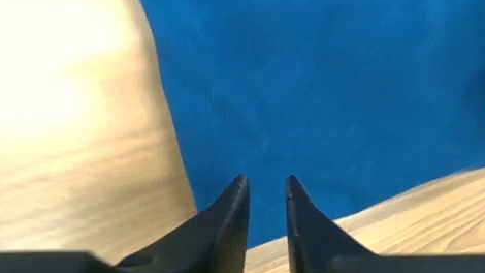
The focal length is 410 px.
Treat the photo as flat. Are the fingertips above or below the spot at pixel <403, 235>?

above

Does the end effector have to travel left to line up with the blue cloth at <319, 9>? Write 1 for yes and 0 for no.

0

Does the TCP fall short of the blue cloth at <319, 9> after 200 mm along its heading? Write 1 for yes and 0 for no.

0

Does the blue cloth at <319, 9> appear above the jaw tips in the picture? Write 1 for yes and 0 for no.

1

